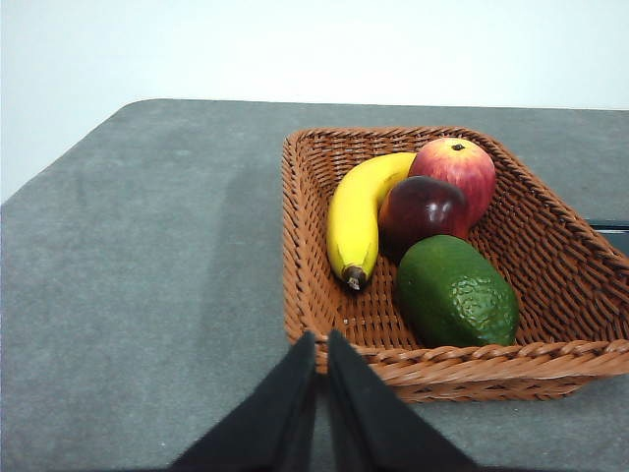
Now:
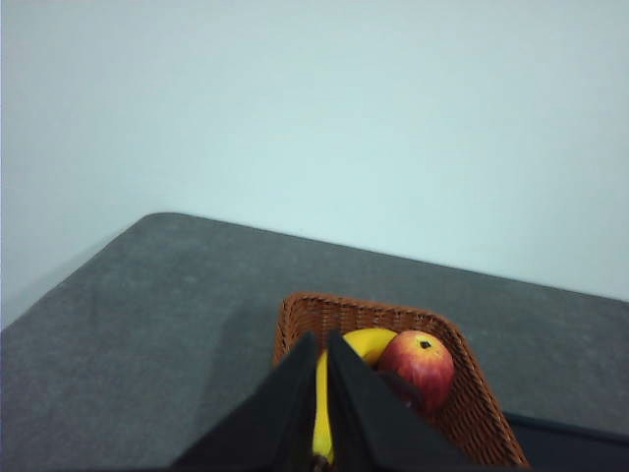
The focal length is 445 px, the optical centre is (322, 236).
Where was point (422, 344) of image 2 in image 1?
[454, 147]
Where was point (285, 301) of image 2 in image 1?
[288, 138]
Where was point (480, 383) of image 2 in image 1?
[528, 177]
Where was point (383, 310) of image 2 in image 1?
[403, 133]
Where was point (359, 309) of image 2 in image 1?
[374, 137]
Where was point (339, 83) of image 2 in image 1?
out of view
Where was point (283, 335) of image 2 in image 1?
[290, 165]
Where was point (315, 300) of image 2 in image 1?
[323, 135]
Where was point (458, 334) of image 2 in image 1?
[494, 142]
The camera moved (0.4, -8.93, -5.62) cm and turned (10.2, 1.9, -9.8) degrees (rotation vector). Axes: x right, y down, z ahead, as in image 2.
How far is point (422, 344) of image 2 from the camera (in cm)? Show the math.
In image 1: (454, 147)
Lens distortion: small
Corrected for the turn = (454, 147) rotated by (-10.2, -1.9, 9.8) degrees = (442, 249)
Shift in y = 249 - 344 = -95 px
Pixels from centre = 249 - 236 = 13 px
Depth = (focal length × move down - pixels from centre × move ahead) / shift = (445 × (-8.93) - 13 × (-5.62)) / (-95) = (-3973.85 - (-73.06)) / (-95) = -3900.79 / (-95) = 41.1 cm
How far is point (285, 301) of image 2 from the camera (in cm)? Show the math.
In image 1: (288, 138)
Lens distortion: small
Corrected for the turn = (288, 138) rotated by (-10.2, -1.9, 9.8) degrees = (284, 213)
Shift in y = 213 - 301 = -88 px
Pixels from centre = 213 - 236 = -23 px
Depth = (focal length × move down - pixels from centre × move ahead) / shift = (445 × (-8.93) - (-23) × (-5.62)) / (-88) = (-3973.85 - 129.26) / (-88) = -4103.11 / (-88) = 46.6 cm
